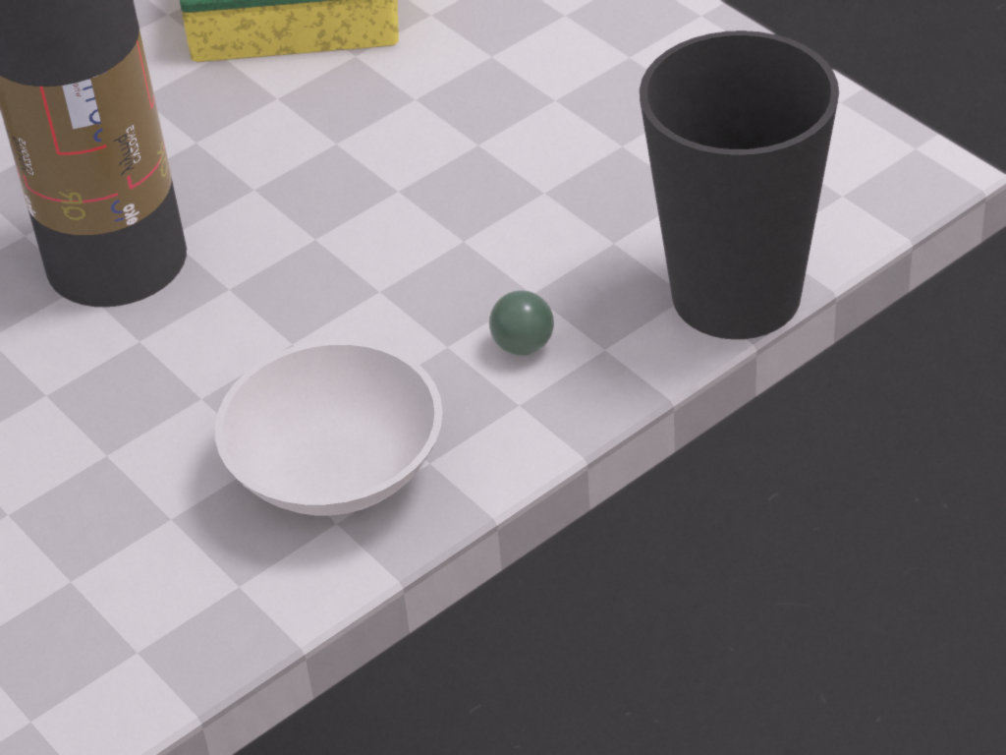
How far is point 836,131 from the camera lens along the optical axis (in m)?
1.00

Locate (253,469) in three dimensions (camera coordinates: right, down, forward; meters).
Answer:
(-0.094, 0.035, 0.865)

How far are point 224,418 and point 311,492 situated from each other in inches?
1.69

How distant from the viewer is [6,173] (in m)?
1.02

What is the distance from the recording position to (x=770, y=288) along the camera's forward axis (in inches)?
35.16

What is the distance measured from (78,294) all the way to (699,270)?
0.26 metres

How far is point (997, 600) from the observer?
173.4 cm

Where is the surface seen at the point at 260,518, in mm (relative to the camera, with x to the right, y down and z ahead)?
(-91, 53, 863)

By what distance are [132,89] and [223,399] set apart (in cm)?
12.7

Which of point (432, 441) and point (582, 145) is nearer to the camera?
point (432, 441)

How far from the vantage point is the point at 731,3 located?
7.489ft

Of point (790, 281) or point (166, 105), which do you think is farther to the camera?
point (166, 105)

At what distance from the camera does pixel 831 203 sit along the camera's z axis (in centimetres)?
96.7

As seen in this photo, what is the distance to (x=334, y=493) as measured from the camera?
86.4 centimetres

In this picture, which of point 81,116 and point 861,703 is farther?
point 861,703

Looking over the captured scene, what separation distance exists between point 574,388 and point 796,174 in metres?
0.12

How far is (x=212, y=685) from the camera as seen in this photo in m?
0.81

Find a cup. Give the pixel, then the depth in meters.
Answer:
(738, 196), 0.849 meters
